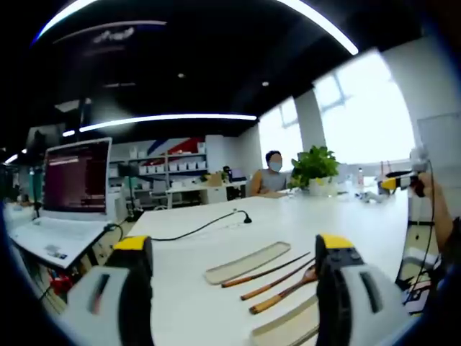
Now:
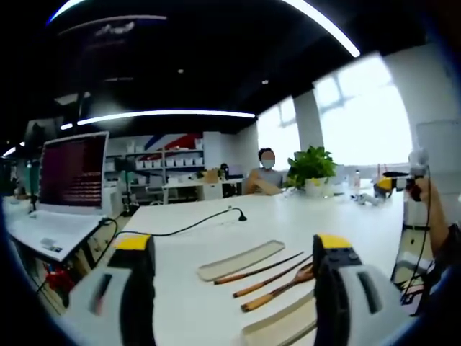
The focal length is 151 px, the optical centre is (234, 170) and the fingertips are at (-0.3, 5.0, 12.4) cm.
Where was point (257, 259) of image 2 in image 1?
[264, 261]
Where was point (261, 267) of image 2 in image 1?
[268, 269]
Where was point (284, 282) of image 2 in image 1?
[291, 283]
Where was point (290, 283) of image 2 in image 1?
[298, 284]
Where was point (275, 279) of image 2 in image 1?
[283, 280]
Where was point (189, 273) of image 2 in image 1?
[196, 277]
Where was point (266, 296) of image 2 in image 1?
[274, 298]
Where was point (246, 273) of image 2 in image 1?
[253, 275]
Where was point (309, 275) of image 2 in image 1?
[315, 276]
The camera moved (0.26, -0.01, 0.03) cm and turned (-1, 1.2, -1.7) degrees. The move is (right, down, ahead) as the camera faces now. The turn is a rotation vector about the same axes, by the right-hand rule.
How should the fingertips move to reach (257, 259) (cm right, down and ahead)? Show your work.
In image 1: (264, 261)
Lens distortion: too large to triangulate
Estimated depth ≈ 31.8 cm
Right of the camera ≈ 5.5 cm
Down from the camera ≈ 21.6 cm
From the fingertips = (right, down, depth) - fingertips = (5.5, 21.6, 31.8) - (-0.3, 5.0, 12.4) = (5.8, 16.6, 19.4) cm
Is that point where the fingertips would close? no
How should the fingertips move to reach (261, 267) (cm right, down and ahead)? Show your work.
In image 1: (268, 269)
Lens distortion: too large to triangulate
Estimated depth ≈ 28.3 cm
Right of the camera ≈ 6.0 cm
Down from the camera ≈ 21.6 cm
From the fingertips = (right, down, depth) - fingertips = (6.0, 21.6, 28.3) - (-0.3, 5.0, 12.4) = (6.3, 16.6, 15.9) cm
Is that point where the fingertips would close? no
